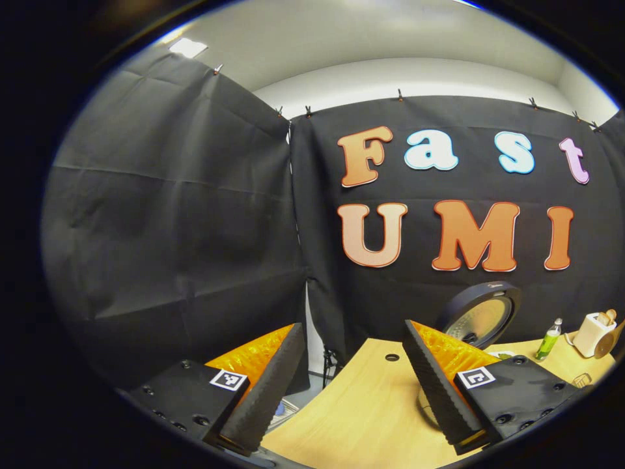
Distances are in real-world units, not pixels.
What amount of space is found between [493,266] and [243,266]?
98.3cm

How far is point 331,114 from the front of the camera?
3.317ft

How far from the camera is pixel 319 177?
109.0 centimetres

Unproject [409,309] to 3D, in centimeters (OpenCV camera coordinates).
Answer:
(42.2, 38.6, 80.2)

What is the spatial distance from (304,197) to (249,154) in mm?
395

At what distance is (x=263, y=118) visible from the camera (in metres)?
0.90

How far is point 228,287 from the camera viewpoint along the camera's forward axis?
0.67 m

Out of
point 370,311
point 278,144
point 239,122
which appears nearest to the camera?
point 239,122

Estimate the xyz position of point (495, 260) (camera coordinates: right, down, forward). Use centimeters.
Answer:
(70.2, 11.9, 57.0)

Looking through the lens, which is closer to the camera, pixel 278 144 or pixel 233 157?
pixel 233 157

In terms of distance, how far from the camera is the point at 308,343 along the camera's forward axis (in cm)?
117.3

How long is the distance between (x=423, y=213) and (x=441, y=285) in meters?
0.35

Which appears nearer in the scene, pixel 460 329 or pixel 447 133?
pixel 460 329

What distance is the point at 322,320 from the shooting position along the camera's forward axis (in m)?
1.11

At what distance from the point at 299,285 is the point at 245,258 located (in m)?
0.40

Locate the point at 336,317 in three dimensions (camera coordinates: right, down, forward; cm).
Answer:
(12.8, 55.2, 112.1)

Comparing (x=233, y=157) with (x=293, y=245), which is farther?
(x=293, y=245)

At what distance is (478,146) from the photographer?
597mm

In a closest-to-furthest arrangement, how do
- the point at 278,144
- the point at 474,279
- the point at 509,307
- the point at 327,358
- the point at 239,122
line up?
the point at 509,307 → the point at 474,279 → the point at 239,122 → the point at 278,144 → the point at 327,358

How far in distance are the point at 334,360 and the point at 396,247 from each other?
101.0 cm

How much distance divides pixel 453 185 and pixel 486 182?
0.496 feet

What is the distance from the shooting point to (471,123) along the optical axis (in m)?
0.60

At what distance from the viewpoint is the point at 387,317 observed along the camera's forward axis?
87.5cm
